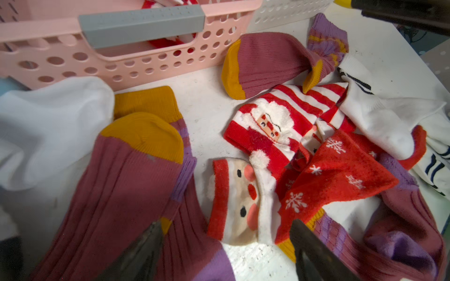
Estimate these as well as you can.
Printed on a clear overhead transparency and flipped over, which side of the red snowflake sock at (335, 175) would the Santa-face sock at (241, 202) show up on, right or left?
right
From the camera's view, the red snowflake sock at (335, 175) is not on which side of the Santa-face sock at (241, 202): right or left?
left
